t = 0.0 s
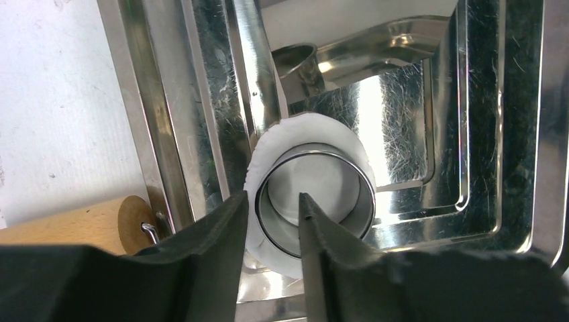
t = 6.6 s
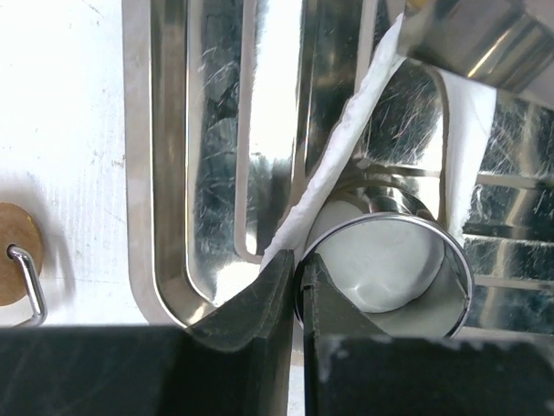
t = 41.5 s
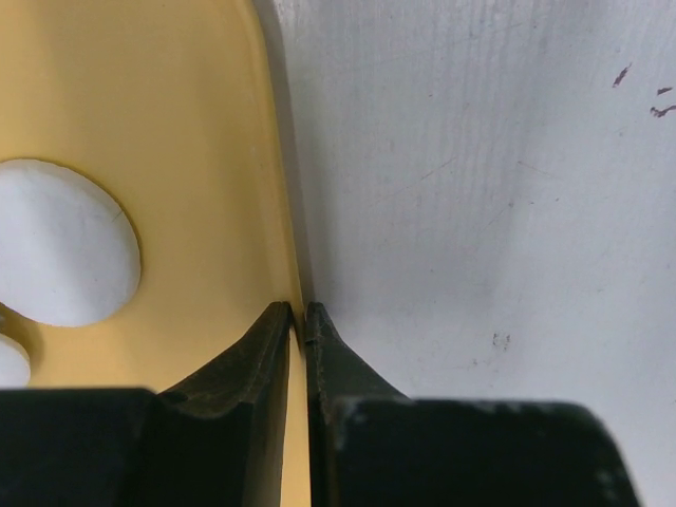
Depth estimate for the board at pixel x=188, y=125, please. 11.5 centimetres, roughly.
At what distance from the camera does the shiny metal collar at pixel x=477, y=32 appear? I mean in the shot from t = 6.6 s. Its depth is about 14.0 centimetres.
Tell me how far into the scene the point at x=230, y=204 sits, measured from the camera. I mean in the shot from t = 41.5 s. About 12.8 centimetres from the camera.
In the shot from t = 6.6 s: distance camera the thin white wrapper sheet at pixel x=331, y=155 Close to 15.3 centimetres.
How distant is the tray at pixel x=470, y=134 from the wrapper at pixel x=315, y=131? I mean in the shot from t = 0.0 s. Looks like 10.1 centimetres.
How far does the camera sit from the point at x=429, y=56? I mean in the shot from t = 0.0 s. 16.8 centimetres or so.
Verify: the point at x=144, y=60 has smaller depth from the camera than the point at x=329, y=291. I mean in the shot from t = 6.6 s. No.
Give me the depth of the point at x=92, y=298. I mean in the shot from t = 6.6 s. Estimated at 18.7 centimetres.
